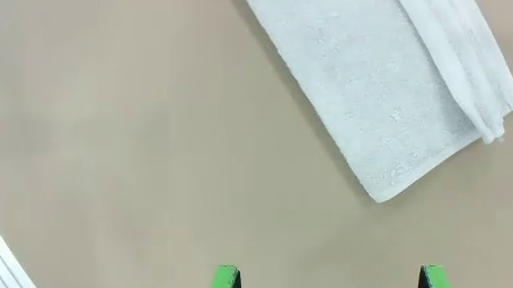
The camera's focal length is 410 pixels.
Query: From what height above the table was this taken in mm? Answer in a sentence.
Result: The camera is at 323 millimetres.
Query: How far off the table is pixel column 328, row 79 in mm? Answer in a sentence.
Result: Its height is 0 millimetres.
